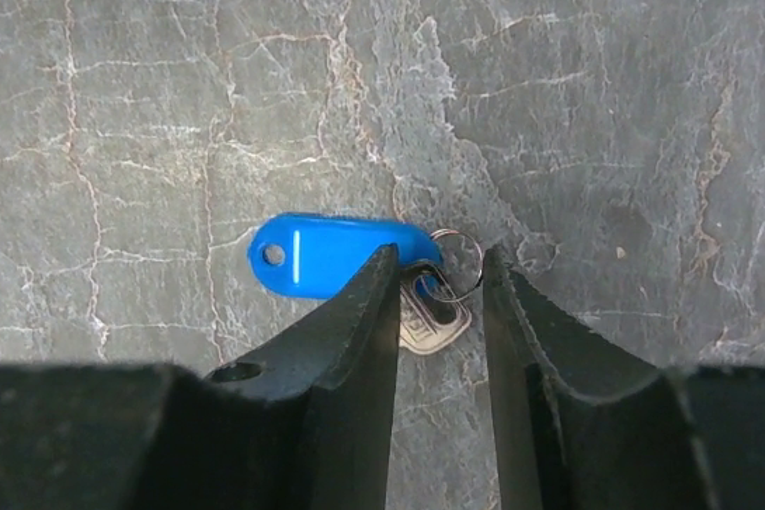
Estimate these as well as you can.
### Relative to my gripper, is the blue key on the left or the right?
left

